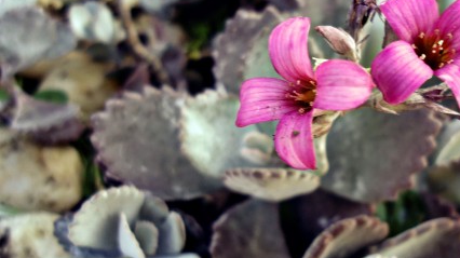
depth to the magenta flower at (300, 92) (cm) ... 18.0
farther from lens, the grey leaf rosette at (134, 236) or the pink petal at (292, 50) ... grey leaf rosette
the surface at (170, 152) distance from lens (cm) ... 22.8
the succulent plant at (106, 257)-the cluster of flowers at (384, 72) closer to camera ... cluster of flowers
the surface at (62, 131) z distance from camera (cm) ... 24.6
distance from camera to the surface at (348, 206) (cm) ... 22.7
